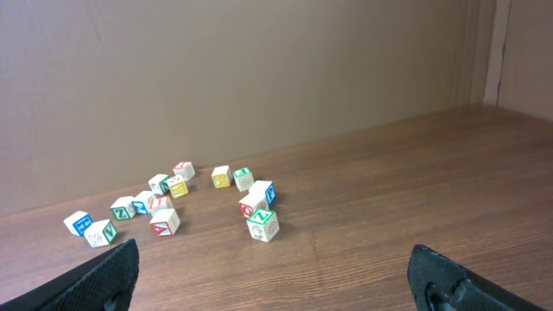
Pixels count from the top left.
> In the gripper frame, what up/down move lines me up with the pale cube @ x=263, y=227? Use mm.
171 millimetres down
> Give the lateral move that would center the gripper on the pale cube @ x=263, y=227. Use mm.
14 millimetres to the left
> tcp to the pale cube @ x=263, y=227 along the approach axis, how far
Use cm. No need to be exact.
23 centimetres
